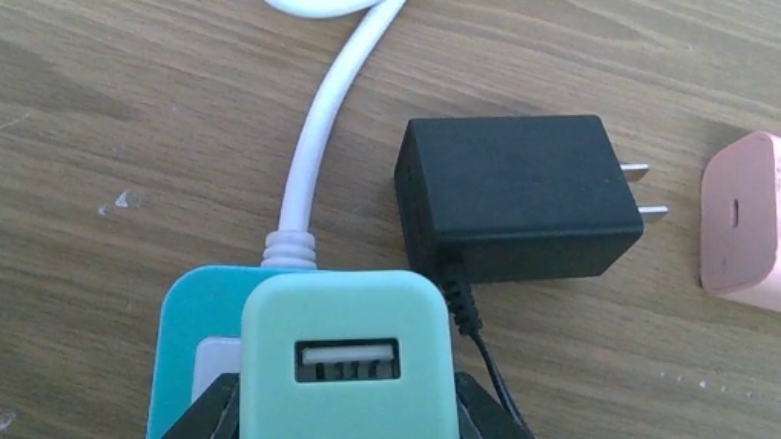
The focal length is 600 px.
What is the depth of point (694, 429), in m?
0.148
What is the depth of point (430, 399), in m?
0.073
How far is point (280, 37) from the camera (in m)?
0.174
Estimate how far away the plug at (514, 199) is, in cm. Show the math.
Actual span ≈ 5.3 cm
Endpoints: (398, 202), (633, 197)
Apparent span = √((633 - 398)² + (202 - 197)²) = 235 px
Depth = focal length × actual span / apparent span = 600 × 5.3 / 235 = 13.5 cm
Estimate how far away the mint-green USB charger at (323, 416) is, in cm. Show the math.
Actual span ≈ 2.6 cm
Endpoints: (240, 416), (456, 416)
Apparent span = 456 - 240 = 216 px
Depth = focal length × actual span / apparent span = 600 × 2.6 / 216 = 7.2 cm
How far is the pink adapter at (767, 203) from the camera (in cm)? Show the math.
Actual span ≈ 4.3 cm
Endpoints: (767, 134), (767, 307)
Apparent span = 307 - 134 = 173 px
Depth = focal length × actual span / apparent span = 600 × 4.3 / 173 = 14.9 cm
